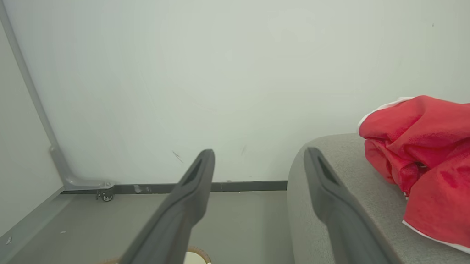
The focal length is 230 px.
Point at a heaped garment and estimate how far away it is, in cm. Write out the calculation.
Pixel: (454, 150)
Edges: (449, 101), (449, 245)
Size in the image = 245 − 101 = 144 px
Actual size ≈ 15.4 cm
Distance from the camera = focal length × actual size ÷ size in the image = 230 × 15.4 ÷ 144 = 24.6 cm
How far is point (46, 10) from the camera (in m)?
0.713
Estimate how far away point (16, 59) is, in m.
0.769
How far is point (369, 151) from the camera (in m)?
0.339
